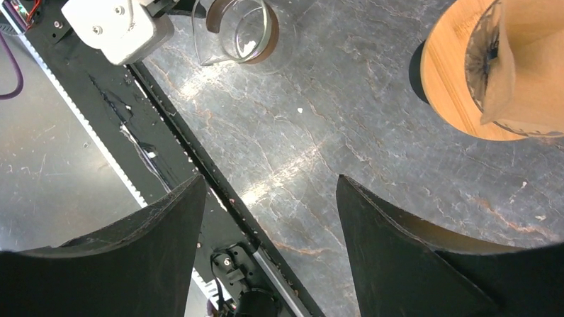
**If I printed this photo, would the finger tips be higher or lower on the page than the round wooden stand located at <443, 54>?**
lower

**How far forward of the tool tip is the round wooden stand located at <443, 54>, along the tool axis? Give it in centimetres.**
12.0

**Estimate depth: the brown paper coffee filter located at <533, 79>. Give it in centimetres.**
21.3

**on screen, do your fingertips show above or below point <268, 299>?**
above

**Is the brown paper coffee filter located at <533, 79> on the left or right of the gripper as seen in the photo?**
right

